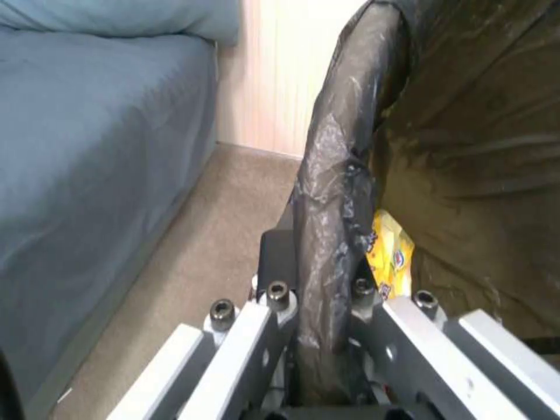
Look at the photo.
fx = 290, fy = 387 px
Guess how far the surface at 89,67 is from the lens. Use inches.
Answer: ~21.1 inches
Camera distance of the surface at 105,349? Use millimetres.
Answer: ~529 millimetres
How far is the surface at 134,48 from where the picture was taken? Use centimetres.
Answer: ~60.5 centimetres
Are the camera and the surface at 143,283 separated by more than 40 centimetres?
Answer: yes
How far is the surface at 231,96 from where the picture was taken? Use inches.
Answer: ~34.8 inches
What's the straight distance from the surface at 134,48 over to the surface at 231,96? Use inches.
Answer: ~12.6 inches
